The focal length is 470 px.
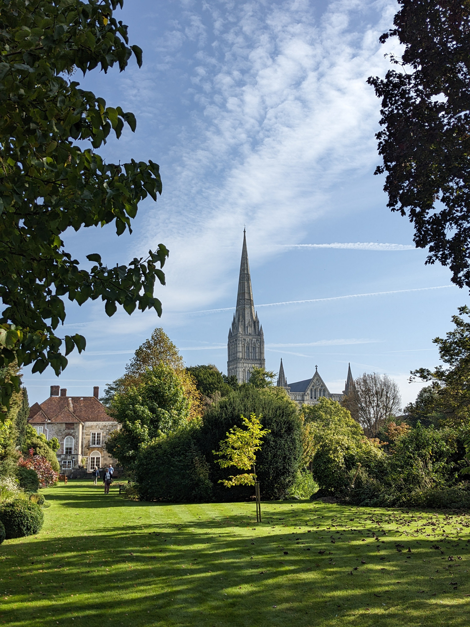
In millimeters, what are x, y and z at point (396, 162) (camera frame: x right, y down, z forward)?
(4268, -4012, 12547)

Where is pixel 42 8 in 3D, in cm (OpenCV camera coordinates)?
(-155, -246, 381)

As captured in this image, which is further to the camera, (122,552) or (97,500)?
(97,500)

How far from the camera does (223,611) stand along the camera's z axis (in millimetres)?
6730

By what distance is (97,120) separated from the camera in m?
3.86

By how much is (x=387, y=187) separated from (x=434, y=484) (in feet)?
39.5

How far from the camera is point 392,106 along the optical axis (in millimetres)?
12828

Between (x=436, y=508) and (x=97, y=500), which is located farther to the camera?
(x=97, y=500)

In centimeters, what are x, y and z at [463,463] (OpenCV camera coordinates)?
(922, 604, 1912)

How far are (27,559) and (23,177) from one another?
900 centimetres

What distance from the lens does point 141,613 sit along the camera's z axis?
6.65 meters

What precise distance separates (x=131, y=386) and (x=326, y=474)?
15129mm

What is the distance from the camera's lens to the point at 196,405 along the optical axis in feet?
125

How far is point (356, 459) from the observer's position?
21.0 m

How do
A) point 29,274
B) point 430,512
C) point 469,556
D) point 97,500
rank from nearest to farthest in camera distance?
point 29,274 → point 469,556 → point 430,512 → point 97,500

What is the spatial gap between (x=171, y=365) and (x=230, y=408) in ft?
47.8

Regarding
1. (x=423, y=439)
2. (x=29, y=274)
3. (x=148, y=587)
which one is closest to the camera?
(x=29, y=274)

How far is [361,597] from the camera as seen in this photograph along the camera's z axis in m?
7.11

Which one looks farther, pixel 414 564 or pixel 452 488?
pixel 452 488

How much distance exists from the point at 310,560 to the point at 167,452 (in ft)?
47.5

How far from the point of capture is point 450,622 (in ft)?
20.2

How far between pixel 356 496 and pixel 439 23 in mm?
16441

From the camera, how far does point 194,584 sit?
308 inches
